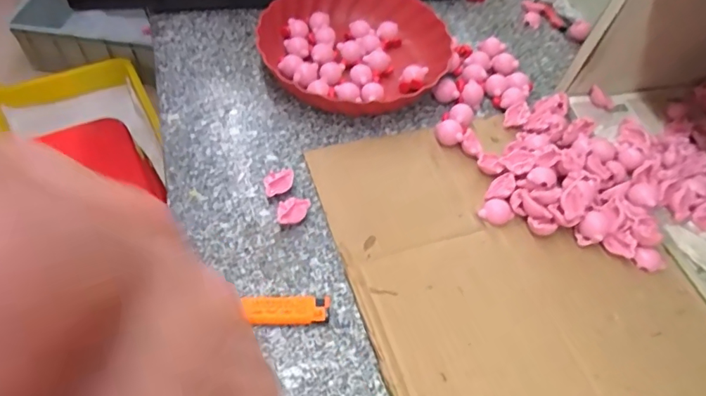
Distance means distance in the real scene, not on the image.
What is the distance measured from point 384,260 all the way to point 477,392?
0.467 feet

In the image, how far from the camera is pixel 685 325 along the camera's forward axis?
44.6 cm

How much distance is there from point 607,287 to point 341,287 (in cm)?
25.5

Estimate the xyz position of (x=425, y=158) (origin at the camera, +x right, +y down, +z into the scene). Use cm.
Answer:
(8.1, -4.5, 53.8)

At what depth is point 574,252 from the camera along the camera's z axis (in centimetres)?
48.0

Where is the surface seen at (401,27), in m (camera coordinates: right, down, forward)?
(0.067, -0.236, 0.659)

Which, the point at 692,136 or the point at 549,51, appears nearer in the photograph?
the point at 692,136

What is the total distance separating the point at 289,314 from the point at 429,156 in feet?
0.78

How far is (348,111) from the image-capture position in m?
0.55

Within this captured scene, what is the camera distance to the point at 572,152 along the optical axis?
538mm

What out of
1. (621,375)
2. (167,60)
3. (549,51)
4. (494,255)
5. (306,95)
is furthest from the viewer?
(549,51)

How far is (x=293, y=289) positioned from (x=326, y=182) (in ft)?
0.43

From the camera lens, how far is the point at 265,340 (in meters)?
0.42

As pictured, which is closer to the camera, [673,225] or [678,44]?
[673,225]

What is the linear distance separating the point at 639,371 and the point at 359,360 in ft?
0.80

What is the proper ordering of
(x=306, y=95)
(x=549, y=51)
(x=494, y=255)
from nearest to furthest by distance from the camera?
1. (x=494, y=255)
2. (x=306, y=95)
3. (x=549, y=51)

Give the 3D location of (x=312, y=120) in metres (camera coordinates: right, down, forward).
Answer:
(-0.049, -0.093, 0.573)

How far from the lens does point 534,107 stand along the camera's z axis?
1.926 ft

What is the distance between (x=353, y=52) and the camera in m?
0.61

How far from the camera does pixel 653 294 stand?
1.497ft

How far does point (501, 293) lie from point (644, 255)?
0.15 m

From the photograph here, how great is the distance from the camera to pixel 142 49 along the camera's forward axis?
4.980ft
